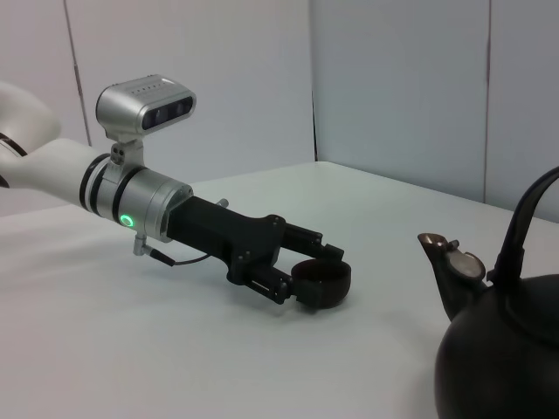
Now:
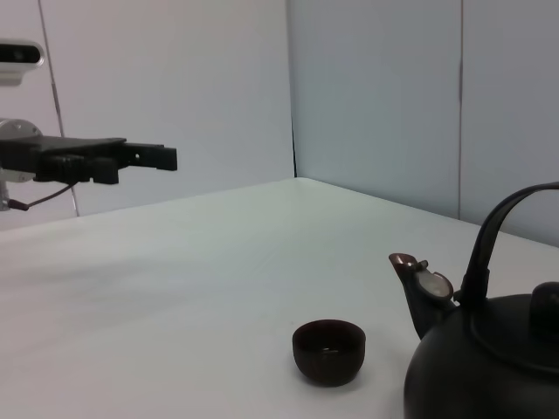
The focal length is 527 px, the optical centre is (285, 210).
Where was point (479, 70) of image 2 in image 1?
[506, 49]
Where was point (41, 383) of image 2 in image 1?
[71, 362]
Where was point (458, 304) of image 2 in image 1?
[490, 284]
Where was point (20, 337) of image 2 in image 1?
[49, 317]
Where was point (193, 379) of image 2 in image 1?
[220, 358]
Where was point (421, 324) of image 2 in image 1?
[451, 304]
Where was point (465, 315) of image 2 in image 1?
[500, 295]
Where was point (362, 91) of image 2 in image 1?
[385, 72]
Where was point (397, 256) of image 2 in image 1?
[426, 235]
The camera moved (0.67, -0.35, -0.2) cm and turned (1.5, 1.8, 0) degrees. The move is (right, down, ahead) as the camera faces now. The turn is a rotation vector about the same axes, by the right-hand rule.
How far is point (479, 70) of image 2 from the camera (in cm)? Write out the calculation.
Match in image 1: (506, 49)
Lens distortion: small
With the camera's turn undone = (506, 49) rotated by (-1.5, -1.8, 0) degrees = (485, 66)
Shift in x = 485 - 479 = 6 px, too small to triangulate
Depth by eye ≈ 64.2 cm
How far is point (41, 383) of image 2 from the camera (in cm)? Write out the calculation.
Match in image 1: (71, 362)
Lens distortion: small
With the camera's turn undone = (71, 362) rotated by (-1.5, -1.8, 0) degrees = (50, 379)
Shift in x = 50 - 41 = 9 px, too small to triangulate
Depth by eye ≈ 38.2 cm
